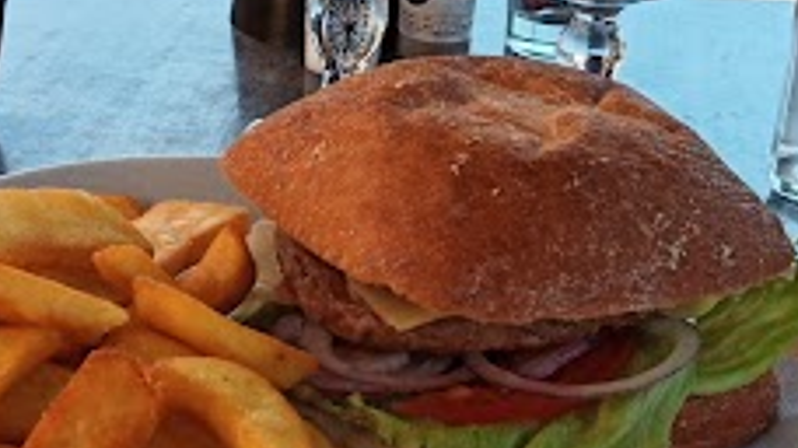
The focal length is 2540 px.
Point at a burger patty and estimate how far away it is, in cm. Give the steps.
Location: (425, 341)
Endpoints: (285, 288), (624, 323)
Span in pixels = sqrt((624 - 285)**2 + (323 - 288)**2) = 341 px
True span ~ 7.5 cm
Depth = focal length * true span / span in pixels = 2540 * 7.5 / 341 = 55.9 cm
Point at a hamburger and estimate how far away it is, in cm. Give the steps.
Location: (519, 281)
Endpoints: (225, 169), (778, 358)
Span in pixels = sqrt((778 - 225)**2 + (358 - 169)**2) = 584 px
True span ~ 12.8 cm
Depth = focal length * true span / span in pixels = 2540 * 12.8 / 584 = 55.7 cm
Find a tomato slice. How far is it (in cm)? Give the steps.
Location: (523, 397)
Endpoints: (397, 414), (631, 358)
Span in pixels = sqrt((631 - 397)**2 + (414 - 358)**2) = 241 px
True span ~ 5.2 cm
Depth = focal length * true span / span in pixels = 2540 * 5.2 / 241 = 54.8 cm
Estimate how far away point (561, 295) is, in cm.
54.3
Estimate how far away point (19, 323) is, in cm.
51.7
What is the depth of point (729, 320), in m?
0.58
